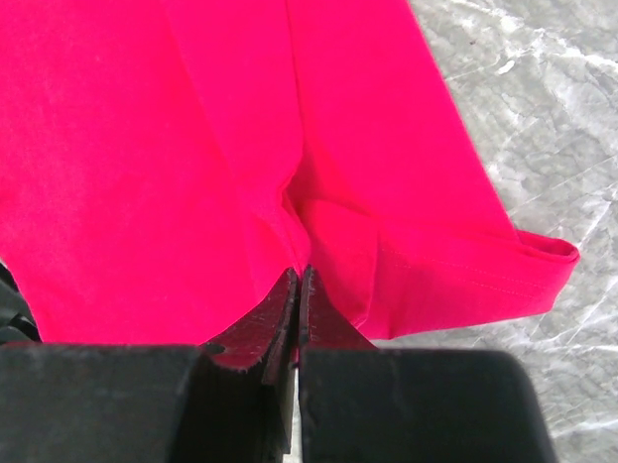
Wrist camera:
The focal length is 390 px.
lens-to-hemmed sleeve at (526,271) distance: 192 millimeters
sensor-to-red t-shirt at (138,141) distance: 204 millimeters
the hemmed sleeve at (526,271) distance from point (435,232): 48 millimeters
range to point (459,189): 196 millimeters
point (238,340)–point (308,304) distance: 28 millimeters
